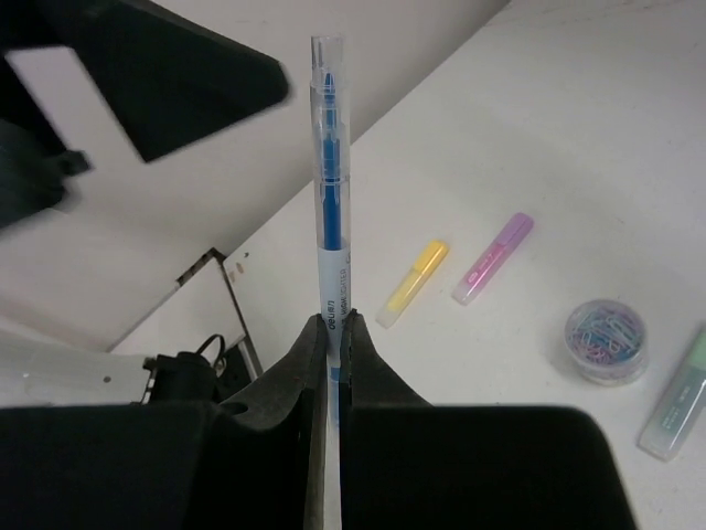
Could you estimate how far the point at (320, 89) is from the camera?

103 millimeters

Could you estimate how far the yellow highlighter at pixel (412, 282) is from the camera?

505 millimeters

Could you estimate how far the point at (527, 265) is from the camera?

452 millimeters

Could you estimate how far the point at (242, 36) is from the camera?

583 millimeters

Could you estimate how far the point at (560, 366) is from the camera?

391 millimeters

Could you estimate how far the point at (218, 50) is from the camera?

147 millimeters

